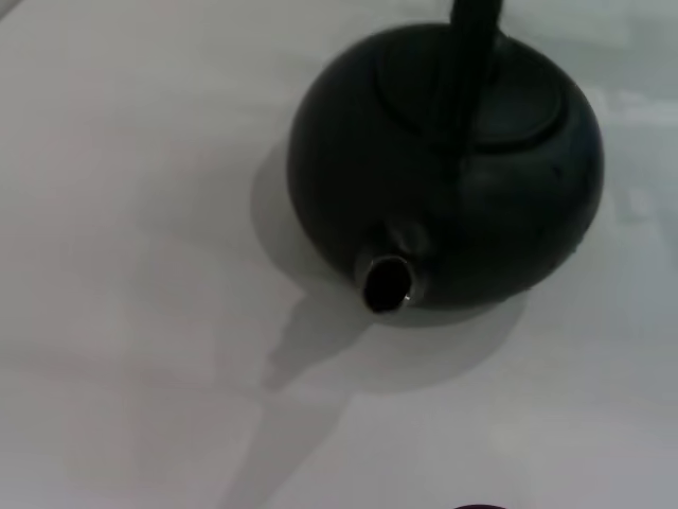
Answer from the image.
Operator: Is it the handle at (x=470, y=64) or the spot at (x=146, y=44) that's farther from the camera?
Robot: spot at (x=146, y=44)
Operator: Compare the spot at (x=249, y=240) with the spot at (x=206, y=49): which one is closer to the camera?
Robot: spot at (x=249, y=240)
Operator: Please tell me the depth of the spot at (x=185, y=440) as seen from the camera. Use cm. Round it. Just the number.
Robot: 25
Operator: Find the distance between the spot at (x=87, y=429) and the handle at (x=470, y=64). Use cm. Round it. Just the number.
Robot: 19
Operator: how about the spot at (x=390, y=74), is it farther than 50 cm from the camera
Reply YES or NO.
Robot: NO
